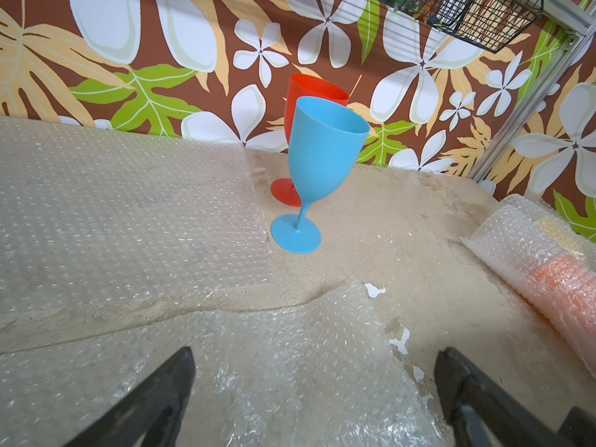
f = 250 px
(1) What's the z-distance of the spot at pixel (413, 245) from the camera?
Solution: 41.5 cm
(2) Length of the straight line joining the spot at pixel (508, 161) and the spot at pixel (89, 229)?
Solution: 96.0 cm
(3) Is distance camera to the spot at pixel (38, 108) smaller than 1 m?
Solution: yes
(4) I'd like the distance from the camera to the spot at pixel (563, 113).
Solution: 57.5 cm
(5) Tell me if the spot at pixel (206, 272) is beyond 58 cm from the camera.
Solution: no
